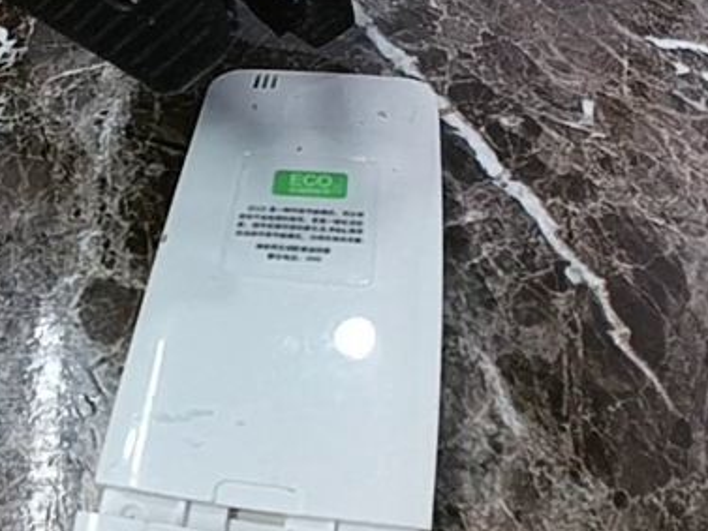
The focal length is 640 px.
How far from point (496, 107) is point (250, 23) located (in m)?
0.080

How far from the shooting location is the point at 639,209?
0.153 metres

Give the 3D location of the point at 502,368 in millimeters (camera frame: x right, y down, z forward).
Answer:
(30, 20, 127)

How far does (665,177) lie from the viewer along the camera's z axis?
0.524ft

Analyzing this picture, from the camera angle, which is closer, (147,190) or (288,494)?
(288,494)

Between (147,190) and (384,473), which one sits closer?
(384,473)

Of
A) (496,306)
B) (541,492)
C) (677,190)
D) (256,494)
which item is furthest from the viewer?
(677,190)

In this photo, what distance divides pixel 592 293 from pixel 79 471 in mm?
113

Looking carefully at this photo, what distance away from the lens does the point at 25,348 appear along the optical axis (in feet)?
0.404

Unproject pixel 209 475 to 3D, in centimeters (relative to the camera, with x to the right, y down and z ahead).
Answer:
(-2.2, 3.2, 9.3)

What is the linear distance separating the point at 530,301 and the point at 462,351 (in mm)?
20

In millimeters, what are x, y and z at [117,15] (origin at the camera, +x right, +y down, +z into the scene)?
(-36, -40, 91)

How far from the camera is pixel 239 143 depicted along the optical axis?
0.439 feet

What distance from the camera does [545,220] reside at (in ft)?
0.488

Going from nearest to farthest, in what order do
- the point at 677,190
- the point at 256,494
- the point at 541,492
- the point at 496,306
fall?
the point at 256,494 → the point at 541,492 → the point at 496,306 → the point at 677,190

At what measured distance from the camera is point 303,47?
0.597 ft

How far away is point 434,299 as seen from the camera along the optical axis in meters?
0.114

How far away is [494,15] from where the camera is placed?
19.7 cm

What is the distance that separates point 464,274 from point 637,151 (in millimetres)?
68

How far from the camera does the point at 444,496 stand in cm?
11.2

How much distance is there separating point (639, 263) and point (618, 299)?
0.041 ft

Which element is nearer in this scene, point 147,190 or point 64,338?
point 64,338

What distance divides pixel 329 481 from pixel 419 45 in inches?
5.32
